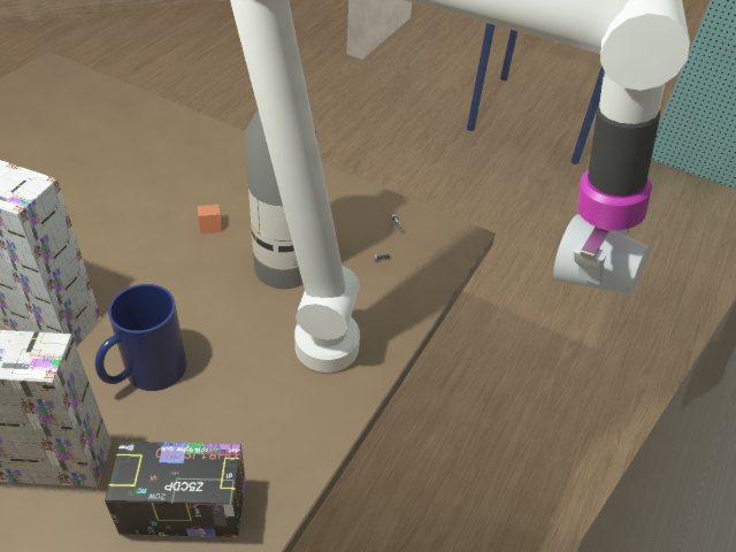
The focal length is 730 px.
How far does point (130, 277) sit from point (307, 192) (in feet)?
1.31

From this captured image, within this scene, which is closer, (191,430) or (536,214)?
(191,430)

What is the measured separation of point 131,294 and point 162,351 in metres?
0.08

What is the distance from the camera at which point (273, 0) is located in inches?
24.27

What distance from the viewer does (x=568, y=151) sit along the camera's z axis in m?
2.55

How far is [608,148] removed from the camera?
25.26 inches

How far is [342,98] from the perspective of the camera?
2.69 metres

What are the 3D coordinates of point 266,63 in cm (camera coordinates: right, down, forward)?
(-9.0, -18.8, 65.1)

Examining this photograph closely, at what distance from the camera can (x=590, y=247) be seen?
26.97 inches

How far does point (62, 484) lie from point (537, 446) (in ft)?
3.91

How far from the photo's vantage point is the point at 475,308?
202.1cm

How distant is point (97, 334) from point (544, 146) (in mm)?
1943

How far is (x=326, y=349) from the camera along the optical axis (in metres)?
0.92

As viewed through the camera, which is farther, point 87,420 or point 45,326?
point 45,326

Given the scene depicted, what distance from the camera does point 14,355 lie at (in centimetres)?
68.7

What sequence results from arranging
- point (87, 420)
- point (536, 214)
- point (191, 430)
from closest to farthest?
point (87, 420)
point (191, 430)
point (536, 214)

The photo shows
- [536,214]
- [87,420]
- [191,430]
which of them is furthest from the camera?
[536,214]

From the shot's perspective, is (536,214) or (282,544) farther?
(536,214)

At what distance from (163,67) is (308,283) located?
2.19m

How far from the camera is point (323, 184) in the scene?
2.524 feet

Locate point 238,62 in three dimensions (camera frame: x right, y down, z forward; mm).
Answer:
(-496, -818, 2816)

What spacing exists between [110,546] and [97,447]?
105 millimetres

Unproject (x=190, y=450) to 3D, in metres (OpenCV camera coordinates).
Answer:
(-0.186, 0.182, 0.768)
